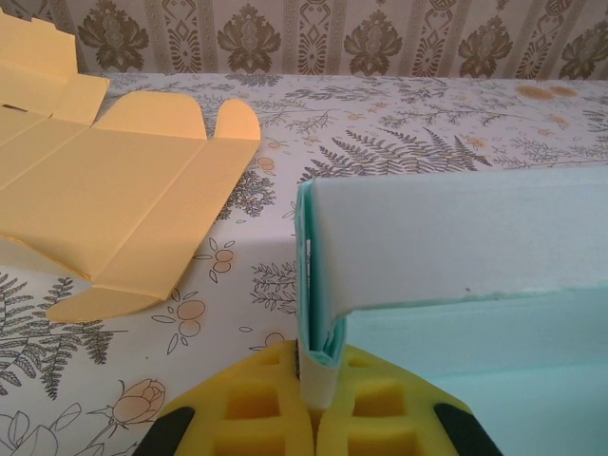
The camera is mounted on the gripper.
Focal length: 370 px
depth reading for the point at (83, 401): 0.142 metres
camera range to the point at (388, 187): 0.081 metres
how much farther the point at (498, 90) is than the point at (496, 227): 0.339 metres
the point at (114, 89) distance to camera: 0.347 metres
shallower of the point at (326, 398) and the point at (143, 325): the point at (326, 398)
